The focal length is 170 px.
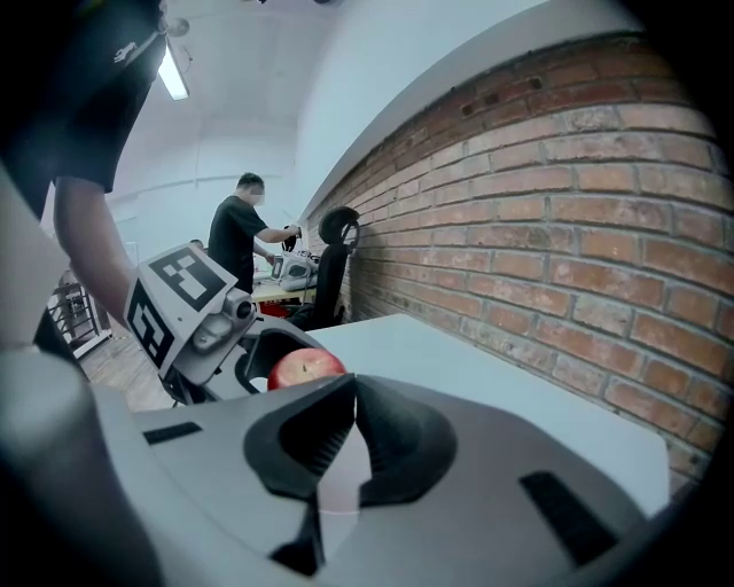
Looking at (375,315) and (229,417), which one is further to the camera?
(375,315)

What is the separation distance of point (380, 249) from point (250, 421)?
29.67 inches

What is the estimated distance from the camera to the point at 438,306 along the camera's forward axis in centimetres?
50.1

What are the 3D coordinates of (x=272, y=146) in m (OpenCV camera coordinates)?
(-1.257, -2.054, 1.839)

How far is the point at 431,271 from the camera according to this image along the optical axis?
51.3 centimetres

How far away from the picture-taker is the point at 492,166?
28.8 centimetres

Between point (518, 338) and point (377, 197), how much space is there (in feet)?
2.389

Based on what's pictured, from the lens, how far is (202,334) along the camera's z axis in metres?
0.101

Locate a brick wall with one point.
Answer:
[552,228]

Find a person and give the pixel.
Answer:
(241,235)

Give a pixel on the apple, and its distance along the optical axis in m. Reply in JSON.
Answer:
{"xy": [302, 368], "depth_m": 0.140}

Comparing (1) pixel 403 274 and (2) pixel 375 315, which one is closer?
(1) pixel 403 274

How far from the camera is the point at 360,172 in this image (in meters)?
0.822

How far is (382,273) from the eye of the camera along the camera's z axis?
0.763 m

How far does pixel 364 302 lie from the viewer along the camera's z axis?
95.5 centimetres

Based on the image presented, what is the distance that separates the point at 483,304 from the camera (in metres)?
0.372

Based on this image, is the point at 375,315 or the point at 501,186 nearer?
the point at 501,186

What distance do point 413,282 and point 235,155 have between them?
281.5 cm

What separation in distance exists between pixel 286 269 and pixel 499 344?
1.076 meters

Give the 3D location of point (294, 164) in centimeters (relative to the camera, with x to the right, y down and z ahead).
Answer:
(-96.1, -181.4, 203.8)
